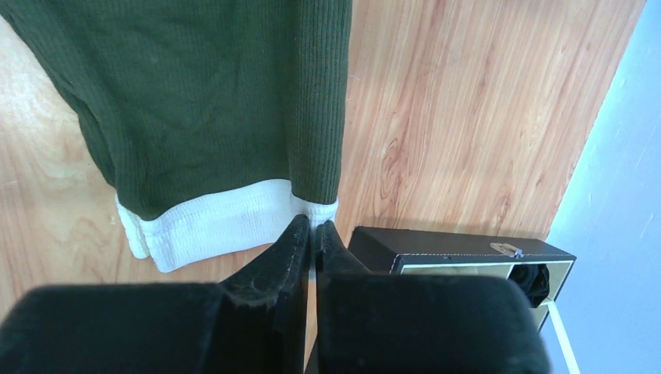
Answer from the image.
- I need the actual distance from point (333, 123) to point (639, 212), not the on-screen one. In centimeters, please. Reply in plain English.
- I get 44.9cm.
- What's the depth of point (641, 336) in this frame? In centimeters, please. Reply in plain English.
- Approximately 38.7cm.
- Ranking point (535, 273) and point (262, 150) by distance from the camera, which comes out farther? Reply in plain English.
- That's point (535, 273).
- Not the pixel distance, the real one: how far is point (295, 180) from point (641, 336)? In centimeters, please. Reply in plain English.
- Somewhere around 48.4cm.
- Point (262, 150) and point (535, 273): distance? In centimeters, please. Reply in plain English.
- Somewhere around 31.6cm.
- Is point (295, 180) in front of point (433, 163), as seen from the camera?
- yes
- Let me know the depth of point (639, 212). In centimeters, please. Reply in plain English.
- Maybe 39.1cm.
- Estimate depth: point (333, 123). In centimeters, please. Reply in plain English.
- 13.8cm or so.
